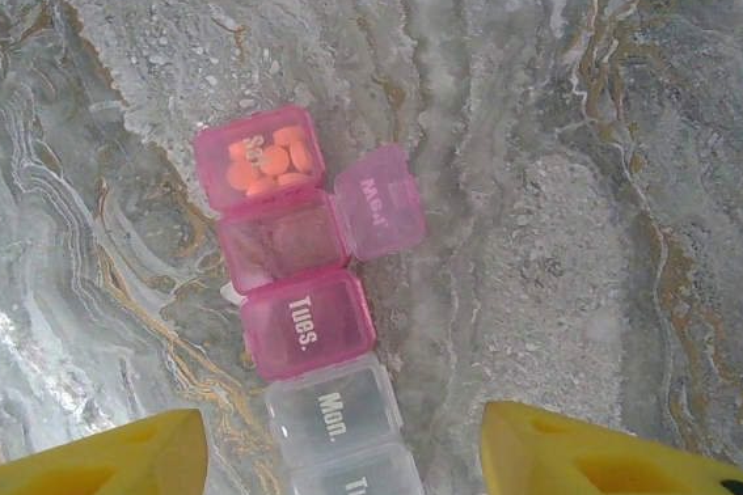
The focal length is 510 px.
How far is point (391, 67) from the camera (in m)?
0.19
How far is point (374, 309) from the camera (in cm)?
18.6
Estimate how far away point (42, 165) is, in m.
0.19
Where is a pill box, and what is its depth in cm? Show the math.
Location: (311, 324)
Opposite edges: (245, 343), (366, 305)
Span in pixels = sqrt((366 - 245)**2 + (343 - 305)**2) = 127 px
True span ~ 4.1 cm
Distance from the camera = focal length * true span / span in pixels = 510 * 4.1 / 127 = 16.5 cm
